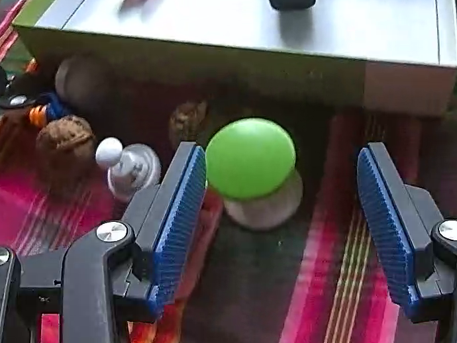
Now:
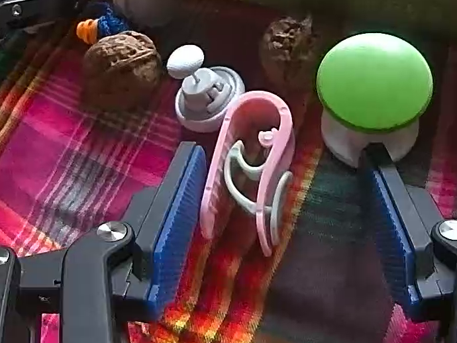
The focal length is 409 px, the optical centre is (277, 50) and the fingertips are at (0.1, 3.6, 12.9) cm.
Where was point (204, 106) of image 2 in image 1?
[128, 184]
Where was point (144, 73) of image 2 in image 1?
[82, 153]
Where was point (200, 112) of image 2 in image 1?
[126, 189]
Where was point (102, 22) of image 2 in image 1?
[50, 109]
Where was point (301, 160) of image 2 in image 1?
[206, 219]
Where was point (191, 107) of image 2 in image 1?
[119, 184]
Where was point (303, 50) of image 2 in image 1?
[200, 130]
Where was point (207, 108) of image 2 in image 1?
[131, 186]
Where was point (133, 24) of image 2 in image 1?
[74, 109]
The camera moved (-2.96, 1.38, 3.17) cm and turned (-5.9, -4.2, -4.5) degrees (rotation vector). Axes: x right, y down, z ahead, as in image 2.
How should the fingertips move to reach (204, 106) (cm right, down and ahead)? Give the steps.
Same point in image 1: (128, 184)
Lens distortion: too large to triangulate
Depth: about 13.4 cm
Right of the camera = (x - centre x) * depth / focal length = (204 - 277) * 13.4 / 409 = -2.4 cm
Down from the camera = (y - centre y) * depth / focal length = (106 - 50) * 13.4 / 409 = 1.8 cm
Offset = (right, down, depth) - fingertips = (-2.4, 1.8, 13.4) - (0.1, 3.6, 12.9) = (-2.5, -1.8, 0.5) cm
Is that point where the fingertips would close? maybe
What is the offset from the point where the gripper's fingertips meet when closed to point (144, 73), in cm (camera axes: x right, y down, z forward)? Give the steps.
Same point in image 1: (82, 153)
Lens distortion: too large to triangulate
Depth: about 14.2 cm
Right of the camera: about -4.8 cm
Down from the camera: about 0.8 cm
Offset = (right, down, depth) - fingertips = (-4.8, 0.8, 14.2) - (0.1, 3.6, 12.9) = (-4.9, -2.8, 1.3) cm
Is that point where the fingertips would close? no
